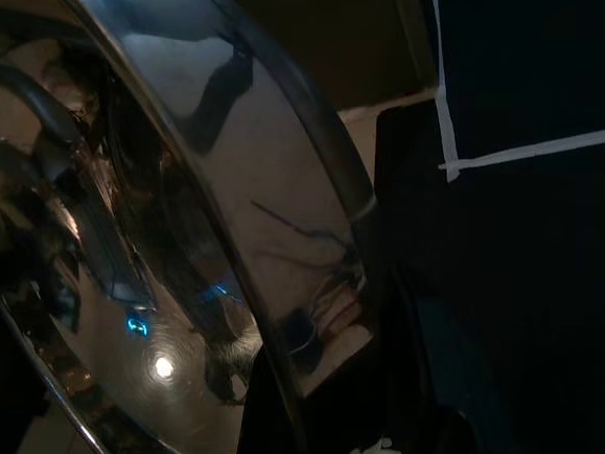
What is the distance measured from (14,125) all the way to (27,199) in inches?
1.43

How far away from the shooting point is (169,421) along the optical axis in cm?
18.7

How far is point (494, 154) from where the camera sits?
3.020 ft

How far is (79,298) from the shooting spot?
19.7cm

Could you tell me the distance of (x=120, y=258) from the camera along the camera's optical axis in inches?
7.32

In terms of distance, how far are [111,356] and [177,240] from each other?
0.074 metres

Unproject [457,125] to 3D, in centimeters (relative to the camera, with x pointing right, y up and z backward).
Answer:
(37.9, 24.9, -102.3)

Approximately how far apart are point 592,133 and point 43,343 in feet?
3.238

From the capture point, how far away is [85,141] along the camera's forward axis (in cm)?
15.8

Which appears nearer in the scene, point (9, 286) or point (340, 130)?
point (340, 130)

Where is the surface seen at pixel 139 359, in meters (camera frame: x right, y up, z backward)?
(-0.075, -0.060, -0.195)

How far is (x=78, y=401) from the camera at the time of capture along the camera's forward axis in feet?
0.659

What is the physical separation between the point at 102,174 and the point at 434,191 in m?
0.854

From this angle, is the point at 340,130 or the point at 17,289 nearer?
the point at 340,130

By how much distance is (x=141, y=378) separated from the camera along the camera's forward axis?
7.64 inches

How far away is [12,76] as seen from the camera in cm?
13.9

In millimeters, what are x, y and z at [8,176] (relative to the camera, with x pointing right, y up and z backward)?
(-122, 21, -177)

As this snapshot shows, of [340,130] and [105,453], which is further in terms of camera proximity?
[105,453]

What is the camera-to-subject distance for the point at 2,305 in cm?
19.2

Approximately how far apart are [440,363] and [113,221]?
153 mm

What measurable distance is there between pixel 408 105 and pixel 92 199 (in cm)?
110.5
